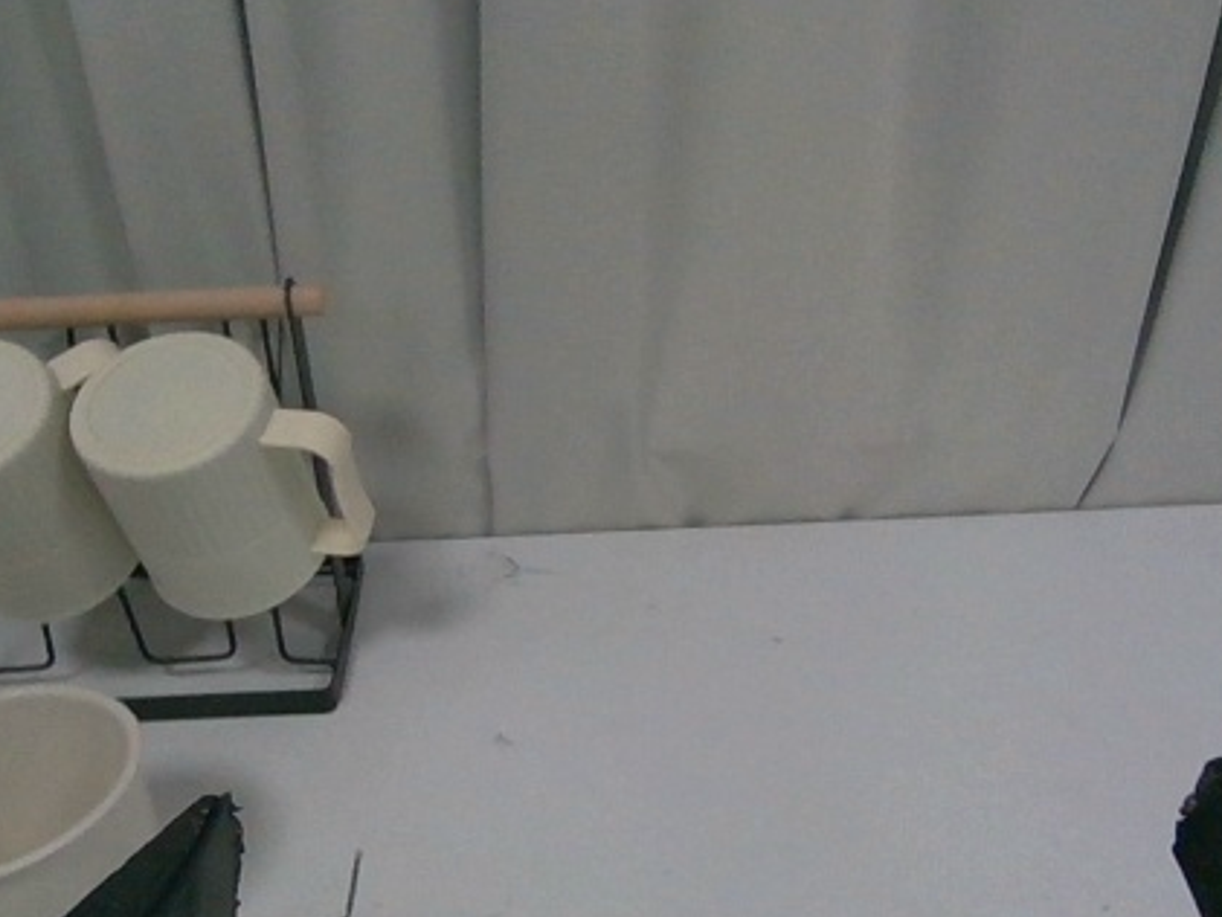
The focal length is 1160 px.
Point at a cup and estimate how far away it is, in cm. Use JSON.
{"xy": [184, 439], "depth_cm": 42.2}
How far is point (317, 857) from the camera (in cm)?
44.6
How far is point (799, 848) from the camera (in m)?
0.446
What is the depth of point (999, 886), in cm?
42.7
